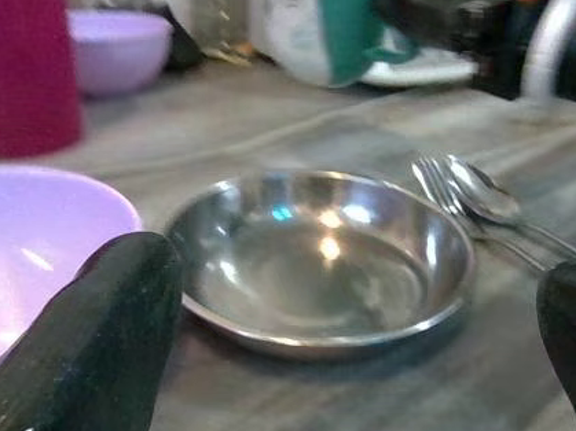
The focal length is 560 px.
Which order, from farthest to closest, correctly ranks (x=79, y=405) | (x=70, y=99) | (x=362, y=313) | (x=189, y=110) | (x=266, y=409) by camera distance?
(x=189, y=110), (x=70, y=99), (x=362, y=313), (x=266, y=409), (x=79, y=405)

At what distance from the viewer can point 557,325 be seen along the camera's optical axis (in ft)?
0.298

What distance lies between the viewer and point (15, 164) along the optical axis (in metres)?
0.424

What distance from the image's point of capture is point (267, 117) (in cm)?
52.8

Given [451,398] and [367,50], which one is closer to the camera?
[451,398]

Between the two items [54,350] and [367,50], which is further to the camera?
[367,50]

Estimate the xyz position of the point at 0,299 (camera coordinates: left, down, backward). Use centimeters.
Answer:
(12.6, 3.7, -25.0)

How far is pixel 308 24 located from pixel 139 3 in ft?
1.431

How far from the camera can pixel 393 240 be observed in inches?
12.38

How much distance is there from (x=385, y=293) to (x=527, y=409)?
0.288 feet

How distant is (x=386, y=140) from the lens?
19.10 inches

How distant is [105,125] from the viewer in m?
0.495

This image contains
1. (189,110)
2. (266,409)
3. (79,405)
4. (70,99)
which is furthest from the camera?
(189,110)

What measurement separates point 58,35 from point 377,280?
0.292 meters

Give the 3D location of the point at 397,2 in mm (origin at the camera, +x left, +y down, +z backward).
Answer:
(-53, -102, -267)

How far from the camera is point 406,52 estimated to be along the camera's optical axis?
11.51 inches

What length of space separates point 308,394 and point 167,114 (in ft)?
1.181

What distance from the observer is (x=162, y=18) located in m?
0.640

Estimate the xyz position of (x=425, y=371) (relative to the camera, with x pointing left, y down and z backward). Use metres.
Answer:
(-0.062, 0.070, -0.243)

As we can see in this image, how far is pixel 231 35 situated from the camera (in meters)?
0.734

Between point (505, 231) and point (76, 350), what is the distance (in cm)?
33.1

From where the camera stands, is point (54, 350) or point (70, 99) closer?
point (54, 350)

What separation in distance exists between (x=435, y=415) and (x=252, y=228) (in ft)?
0.479
